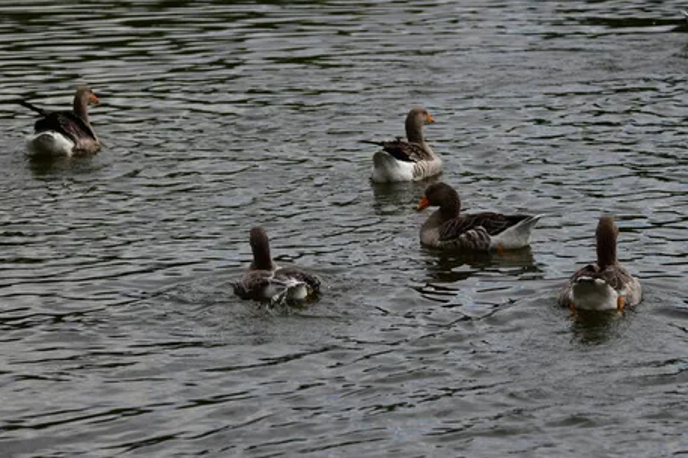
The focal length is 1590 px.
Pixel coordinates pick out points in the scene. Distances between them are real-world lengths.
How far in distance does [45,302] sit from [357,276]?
3.24m

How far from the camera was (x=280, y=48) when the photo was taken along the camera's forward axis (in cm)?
3097

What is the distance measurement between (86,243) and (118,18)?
56.6 feet

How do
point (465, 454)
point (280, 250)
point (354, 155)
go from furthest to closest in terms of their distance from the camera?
point (354, 155) → point (280, 250) → point (465, 454)

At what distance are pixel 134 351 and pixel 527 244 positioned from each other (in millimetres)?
5449

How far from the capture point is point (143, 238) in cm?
1859

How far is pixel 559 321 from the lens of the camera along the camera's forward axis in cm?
1518

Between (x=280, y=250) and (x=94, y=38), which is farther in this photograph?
(x=94, y=38)

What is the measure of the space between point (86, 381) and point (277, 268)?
2831 millimetres

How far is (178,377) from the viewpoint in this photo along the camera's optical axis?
13.9 metres

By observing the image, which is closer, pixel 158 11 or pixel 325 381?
pixel 325 381

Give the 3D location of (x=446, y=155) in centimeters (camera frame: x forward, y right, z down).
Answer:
(2270, 146, -104)

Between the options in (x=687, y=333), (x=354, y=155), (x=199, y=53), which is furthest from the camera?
(x=199, y=53)

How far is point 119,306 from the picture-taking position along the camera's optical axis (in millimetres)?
15973

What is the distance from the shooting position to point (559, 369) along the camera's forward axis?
13.7 m

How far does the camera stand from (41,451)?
40.8 feet

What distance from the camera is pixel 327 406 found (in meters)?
13.1

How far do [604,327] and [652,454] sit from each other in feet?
9.94

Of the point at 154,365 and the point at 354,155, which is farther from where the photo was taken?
the point at 354,155

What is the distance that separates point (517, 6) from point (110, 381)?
73.7ft

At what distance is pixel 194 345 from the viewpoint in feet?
48.2

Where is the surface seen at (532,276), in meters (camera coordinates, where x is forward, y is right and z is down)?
(17.03, 2.01, 0.51)

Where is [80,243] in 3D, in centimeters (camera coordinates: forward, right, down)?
(1849, -306, 17)
